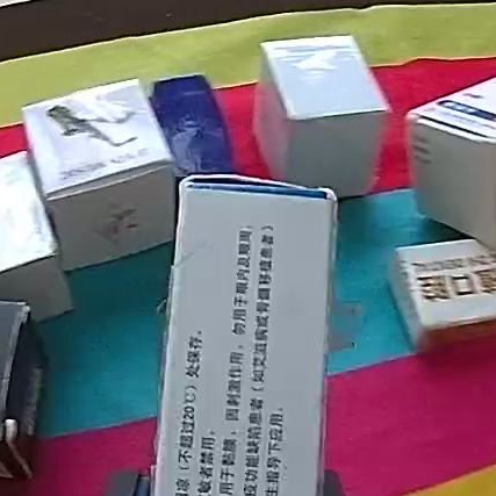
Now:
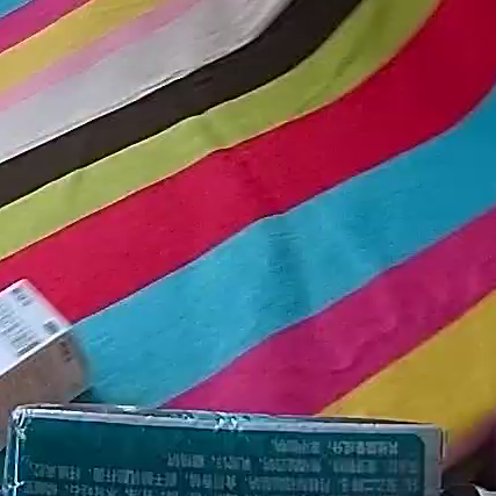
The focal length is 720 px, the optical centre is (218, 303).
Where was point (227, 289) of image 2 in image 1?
out of view
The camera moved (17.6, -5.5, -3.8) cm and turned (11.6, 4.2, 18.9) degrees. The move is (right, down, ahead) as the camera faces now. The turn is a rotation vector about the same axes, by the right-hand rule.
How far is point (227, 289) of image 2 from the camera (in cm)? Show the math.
Match in image 1: out of view, so can't triangulate
Depth by eye ≈ 33.2 cm
